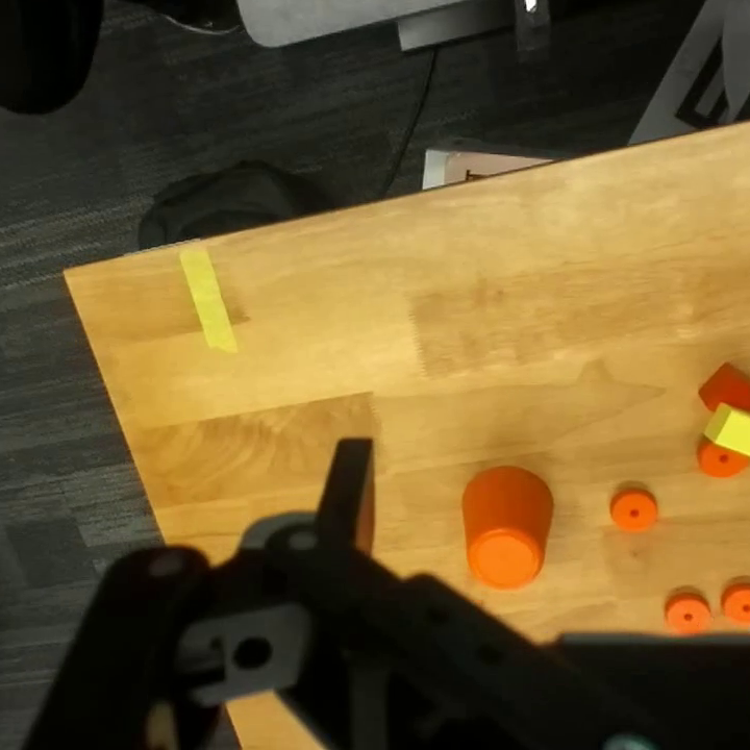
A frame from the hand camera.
What would you say the width of the orange tapered cup seen at [507, 496] is?
Answer:
About 6.5 centimeters.
Camera-to-yellow-green block seen at [739, 430] range?
Answer:
About 53.9 centimeters.
Longest visible extent of the orange tapered cup seen at [507, 496]?
Answer:
About 10.0 centimeters.
